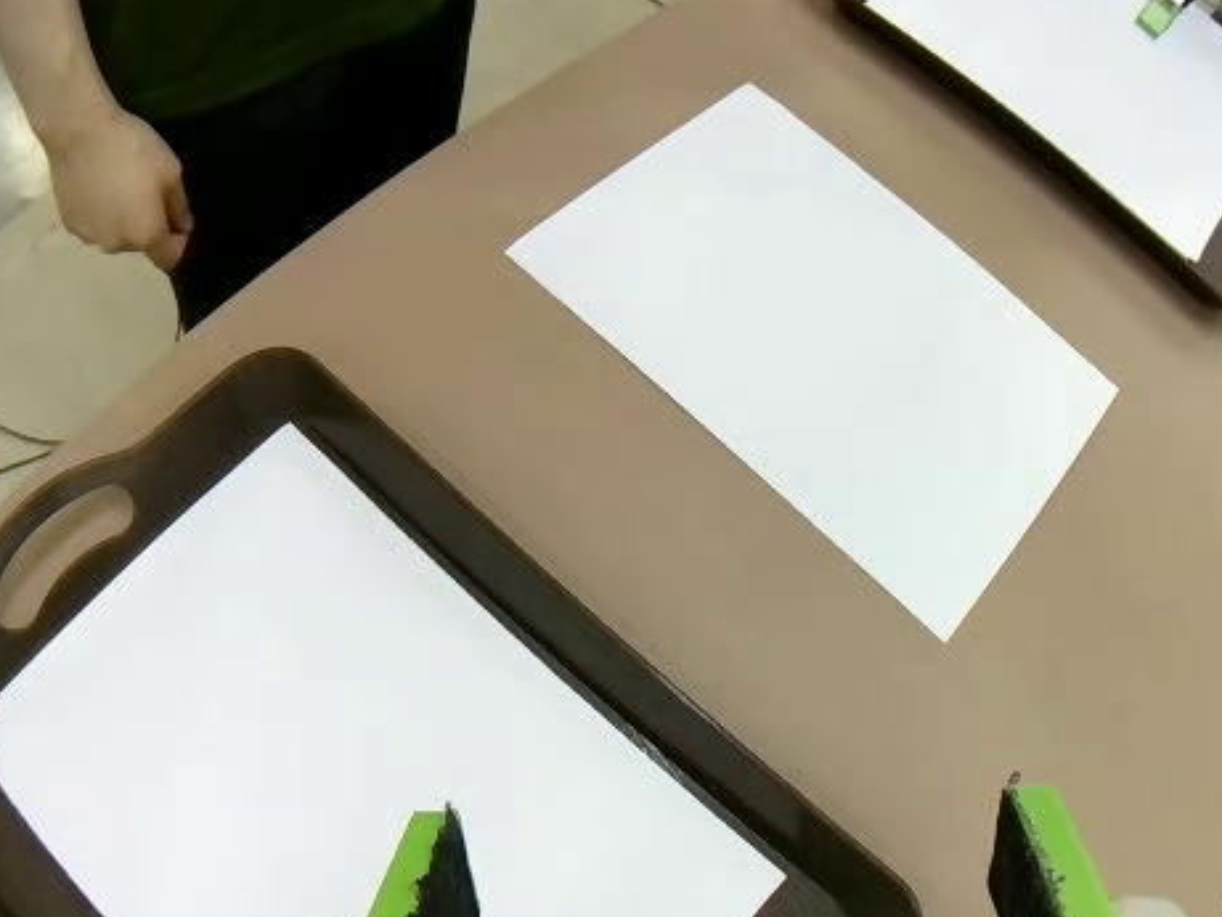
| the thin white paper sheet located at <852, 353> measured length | 29.3 centimeters. |
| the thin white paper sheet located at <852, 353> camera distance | 50.0 centimeters. |
